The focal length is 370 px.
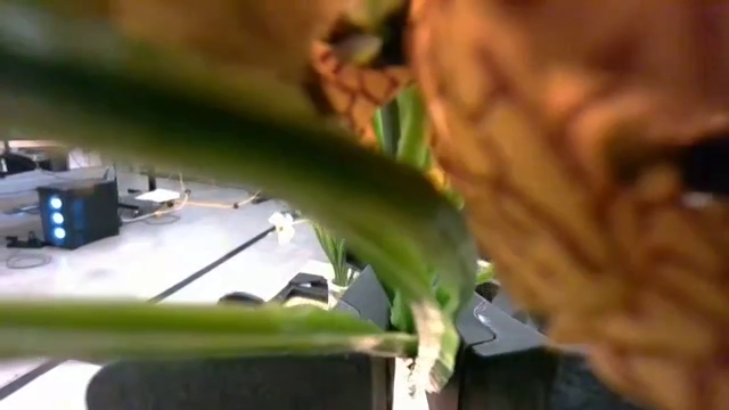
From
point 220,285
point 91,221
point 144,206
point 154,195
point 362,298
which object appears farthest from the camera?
point 154,195

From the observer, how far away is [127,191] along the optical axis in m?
4.536

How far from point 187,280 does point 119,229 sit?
1333 mm

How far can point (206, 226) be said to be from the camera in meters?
3.935

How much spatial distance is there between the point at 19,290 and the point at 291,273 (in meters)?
1.797

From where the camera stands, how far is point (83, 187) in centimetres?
314.0

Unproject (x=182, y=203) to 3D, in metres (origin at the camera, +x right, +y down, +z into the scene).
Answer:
(-2.339, -0.069, 4.635)

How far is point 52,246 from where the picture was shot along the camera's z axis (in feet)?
10.279

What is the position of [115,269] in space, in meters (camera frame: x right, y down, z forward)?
(-1.959, 0.470, 2.835)

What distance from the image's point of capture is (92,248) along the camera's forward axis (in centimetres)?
315.7

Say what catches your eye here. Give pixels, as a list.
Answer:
- blurred blossoms (547,171)

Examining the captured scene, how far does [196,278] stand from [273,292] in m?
0.647

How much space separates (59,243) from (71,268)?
0.527m

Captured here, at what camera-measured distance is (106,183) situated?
3.336 metres

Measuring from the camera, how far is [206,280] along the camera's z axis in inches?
110.74

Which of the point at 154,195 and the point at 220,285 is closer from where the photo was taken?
the point at 220,285

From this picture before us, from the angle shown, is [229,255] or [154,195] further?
[154,195]

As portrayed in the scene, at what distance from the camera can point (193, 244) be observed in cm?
346.2
